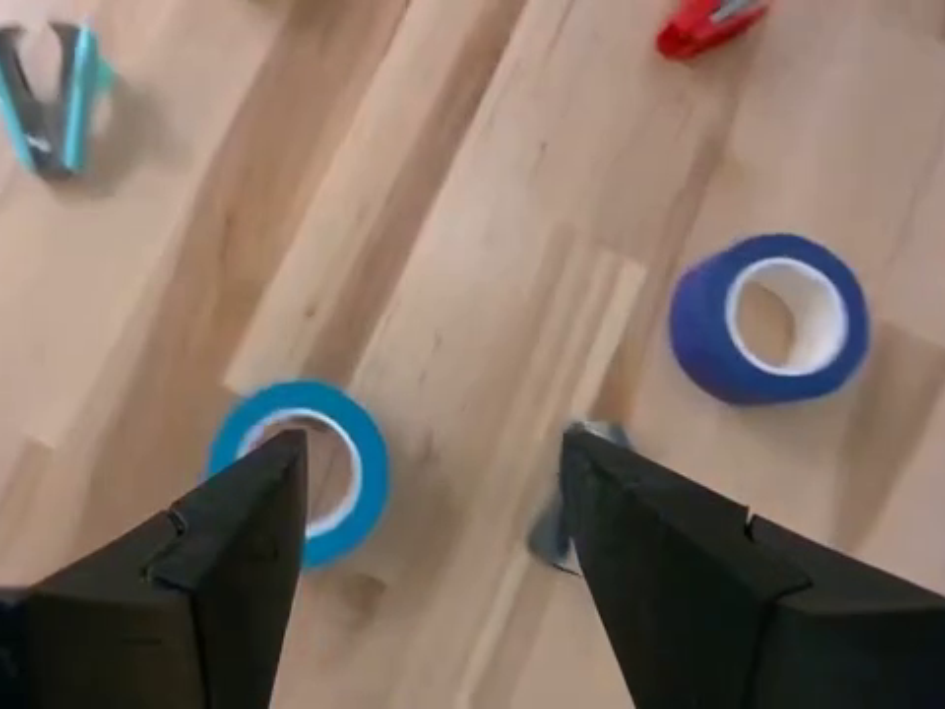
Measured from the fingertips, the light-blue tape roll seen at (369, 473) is 10.9 centimeters away.
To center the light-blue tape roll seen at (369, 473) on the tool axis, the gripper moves 1.4 centimeters to the left and 5.4 centimeters down.
